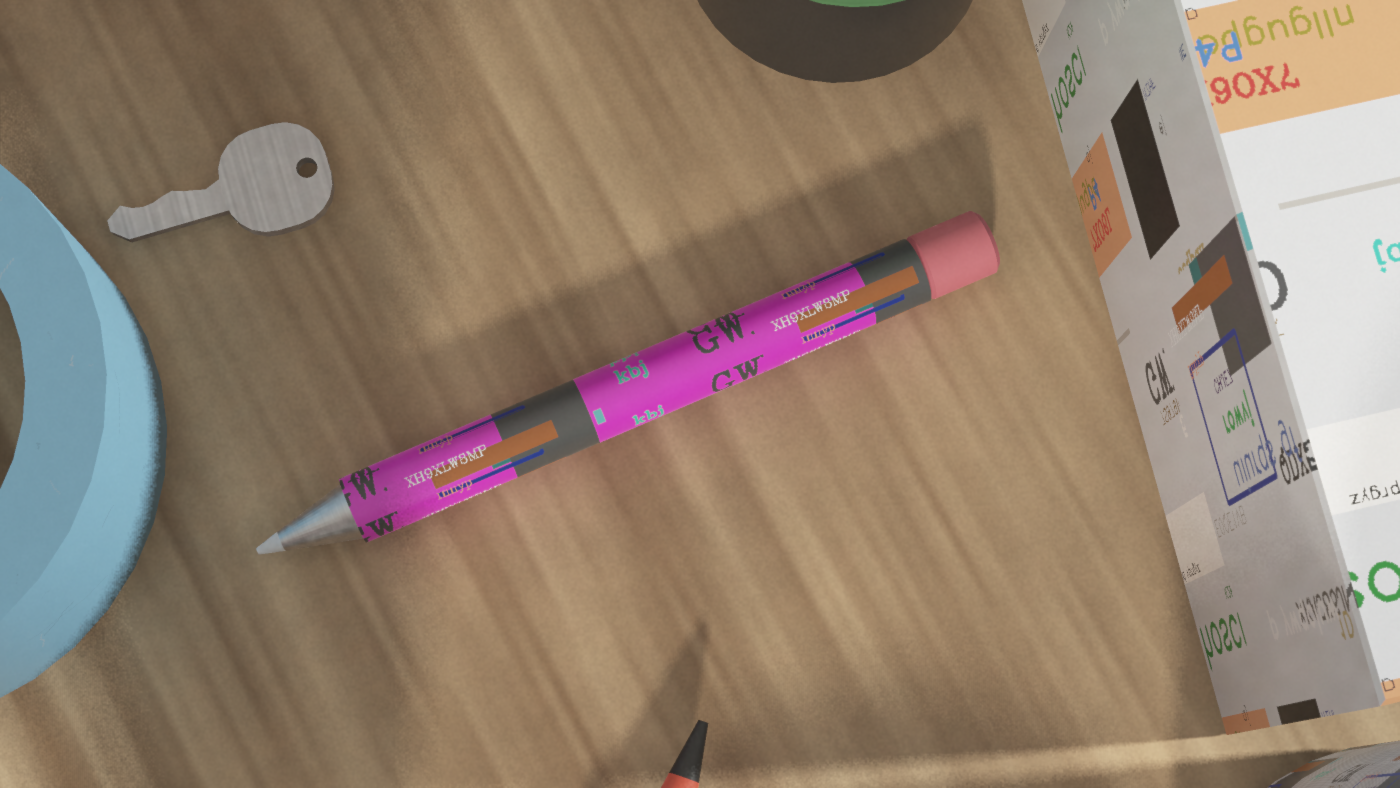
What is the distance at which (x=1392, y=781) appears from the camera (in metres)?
0.330

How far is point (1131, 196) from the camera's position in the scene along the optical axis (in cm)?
39.0

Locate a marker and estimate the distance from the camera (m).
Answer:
(646, 385), 0.405 m

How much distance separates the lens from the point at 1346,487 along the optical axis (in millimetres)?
328

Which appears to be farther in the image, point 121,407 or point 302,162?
point 302,162

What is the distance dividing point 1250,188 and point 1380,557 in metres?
0.058

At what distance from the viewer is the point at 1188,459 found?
1.285ft

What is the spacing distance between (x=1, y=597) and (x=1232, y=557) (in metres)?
0.204

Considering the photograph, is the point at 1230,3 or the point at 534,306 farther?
the point at 534,306

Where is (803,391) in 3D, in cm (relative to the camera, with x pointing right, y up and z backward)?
(1.9, 0.0, -41.9)

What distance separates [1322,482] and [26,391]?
20.6 cm

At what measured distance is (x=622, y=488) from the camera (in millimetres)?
414

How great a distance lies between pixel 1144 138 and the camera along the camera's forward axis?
375 mm

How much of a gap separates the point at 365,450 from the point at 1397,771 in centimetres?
19.1

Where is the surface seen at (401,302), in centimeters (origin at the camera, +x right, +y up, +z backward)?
(-5.6, 1.7, -42.0)

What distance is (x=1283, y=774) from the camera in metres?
0.407

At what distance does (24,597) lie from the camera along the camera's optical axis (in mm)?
360

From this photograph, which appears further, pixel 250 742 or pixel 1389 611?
pixel 250 742
